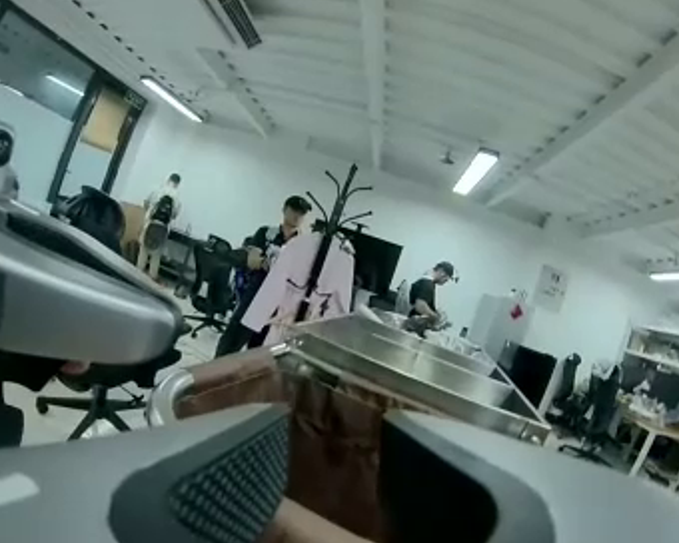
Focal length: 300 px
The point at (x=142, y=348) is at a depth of 128 millimeters.
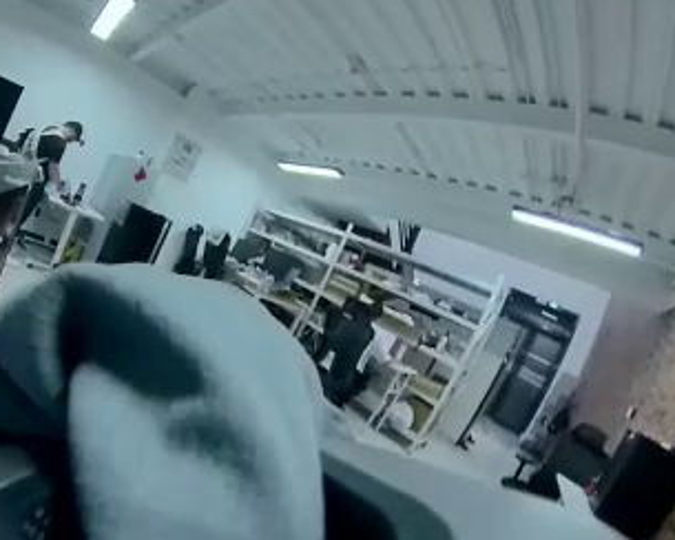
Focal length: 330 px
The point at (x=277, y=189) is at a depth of 4559 millimeters.
